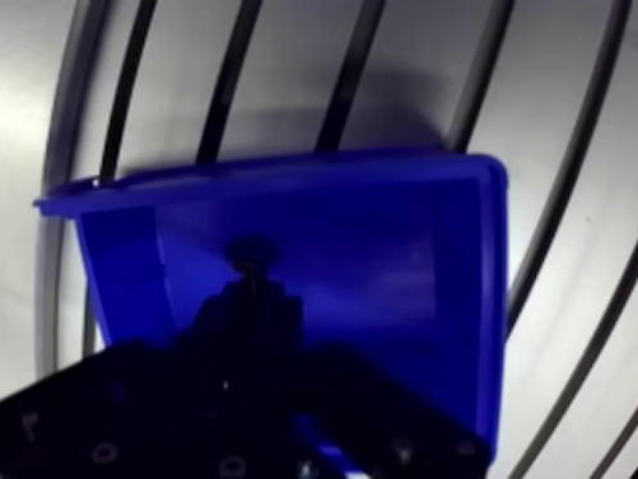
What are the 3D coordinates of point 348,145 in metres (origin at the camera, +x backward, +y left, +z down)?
(-0.198, -0.012, -0.038)

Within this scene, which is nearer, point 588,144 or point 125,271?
point 588,144

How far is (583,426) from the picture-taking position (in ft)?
0.704

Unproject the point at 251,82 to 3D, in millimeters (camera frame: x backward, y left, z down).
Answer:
(-197, 29, -66)

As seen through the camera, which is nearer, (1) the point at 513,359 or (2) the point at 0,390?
(1) the point at 513,359

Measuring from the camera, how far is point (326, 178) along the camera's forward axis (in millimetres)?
128

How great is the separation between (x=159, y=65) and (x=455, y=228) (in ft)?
0.476

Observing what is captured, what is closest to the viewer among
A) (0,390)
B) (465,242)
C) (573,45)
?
(465,242)

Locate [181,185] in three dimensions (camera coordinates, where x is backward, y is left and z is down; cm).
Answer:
(-13.4, 3.9, -1.5)

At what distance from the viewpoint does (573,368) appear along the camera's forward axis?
0.207 meters

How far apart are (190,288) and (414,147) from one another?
12.1cm

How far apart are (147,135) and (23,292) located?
4.53 inches

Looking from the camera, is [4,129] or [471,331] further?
[4,129]

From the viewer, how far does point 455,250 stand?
166mm

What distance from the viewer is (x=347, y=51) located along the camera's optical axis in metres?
0.191

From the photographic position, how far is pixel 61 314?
0.249 metres

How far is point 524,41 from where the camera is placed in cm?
17.4

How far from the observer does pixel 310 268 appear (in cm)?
21.3

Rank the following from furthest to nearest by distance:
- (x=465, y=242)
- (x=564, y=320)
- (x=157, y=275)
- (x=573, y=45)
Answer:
(x=157, y=275)
(x=564, y=320)
(x=573, y=45)
(x=465, y=242)

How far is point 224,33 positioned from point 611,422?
0.270 m

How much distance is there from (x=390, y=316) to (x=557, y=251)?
0.262 ft

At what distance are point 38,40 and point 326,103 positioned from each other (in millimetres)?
146

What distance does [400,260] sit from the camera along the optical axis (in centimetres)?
20.7
